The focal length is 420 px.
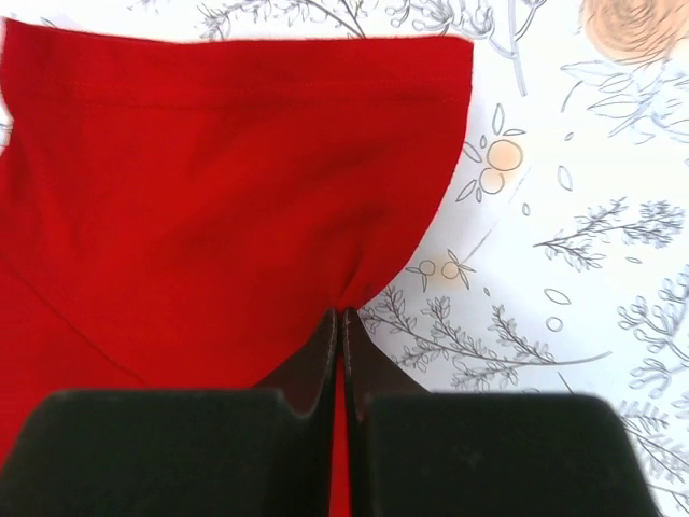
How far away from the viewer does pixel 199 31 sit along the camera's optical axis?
0.147 meters

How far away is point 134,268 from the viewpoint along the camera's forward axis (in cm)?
15.9

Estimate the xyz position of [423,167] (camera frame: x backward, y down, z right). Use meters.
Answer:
(-0.151, -0.034, 0.028)

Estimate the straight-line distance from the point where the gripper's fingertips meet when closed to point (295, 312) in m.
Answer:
0.022

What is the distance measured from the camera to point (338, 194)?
0.153m

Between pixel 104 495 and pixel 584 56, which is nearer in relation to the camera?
pixel 104 495

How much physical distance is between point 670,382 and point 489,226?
0.102 m

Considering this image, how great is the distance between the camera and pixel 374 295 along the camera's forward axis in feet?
0.539

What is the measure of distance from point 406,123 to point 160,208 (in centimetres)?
9.4

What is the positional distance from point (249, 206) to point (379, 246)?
0.163ft

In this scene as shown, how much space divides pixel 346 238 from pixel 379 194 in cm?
2.0

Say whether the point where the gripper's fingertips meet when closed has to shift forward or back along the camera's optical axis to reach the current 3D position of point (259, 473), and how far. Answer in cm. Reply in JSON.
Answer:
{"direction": "back", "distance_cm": 11.6}

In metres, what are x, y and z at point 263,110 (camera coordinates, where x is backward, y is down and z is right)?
(-0.149, -0.054, -0.029)

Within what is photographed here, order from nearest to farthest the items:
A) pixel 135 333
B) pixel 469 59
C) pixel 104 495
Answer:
pixel 104 495 < pixel 469 59 < pixel 135 333

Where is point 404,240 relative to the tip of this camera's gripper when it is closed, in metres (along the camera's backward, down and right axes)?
(-0.008, -0.027, 0.023)

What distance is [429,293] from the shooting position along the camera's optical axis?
16.6cm

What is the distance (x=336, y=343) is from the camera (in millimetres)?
113

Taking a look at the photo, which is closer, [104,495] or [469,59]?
[104,495]

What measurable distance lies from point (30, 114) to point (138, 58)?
0.045 m

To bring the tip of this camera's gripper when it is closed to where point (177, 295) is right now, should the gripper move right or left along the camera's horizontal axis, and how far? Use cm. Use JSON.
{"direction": "left", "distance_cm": 6.3}

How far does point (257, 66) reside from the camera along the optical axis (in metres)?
0.146

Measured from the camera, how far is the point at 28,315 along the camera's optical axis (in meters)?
0.166

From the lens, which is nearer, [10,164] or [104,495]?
[104,495]

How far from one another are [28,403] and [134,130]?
0.121 m

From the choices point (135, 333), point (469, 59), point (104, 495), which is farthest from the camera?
point (135, 333)

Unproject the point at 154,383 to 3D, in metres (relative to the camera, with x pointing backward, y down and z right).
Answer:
(-0.170, 0.049, -0.077)

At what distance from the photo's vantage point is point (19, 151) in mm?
154
